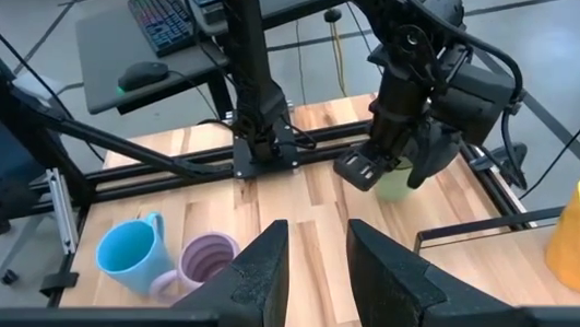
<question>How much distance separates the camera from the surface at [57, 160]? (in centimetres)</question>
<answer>61.0 centimetres</answer>
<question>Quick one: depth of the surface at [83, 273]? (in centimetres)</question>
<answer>58.6 centimetres</answer>
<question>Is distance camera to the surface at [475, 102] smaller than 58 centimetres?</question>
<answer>yes</answer>
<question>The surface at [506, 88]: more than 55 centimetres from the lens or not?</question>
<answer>no</answer>
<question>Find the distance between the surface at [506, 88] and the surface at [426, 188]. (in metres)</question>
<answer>0.303 metres</answer>
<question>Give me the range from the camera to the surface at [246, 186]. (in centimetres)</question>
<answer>67.6 centimetres</answer>
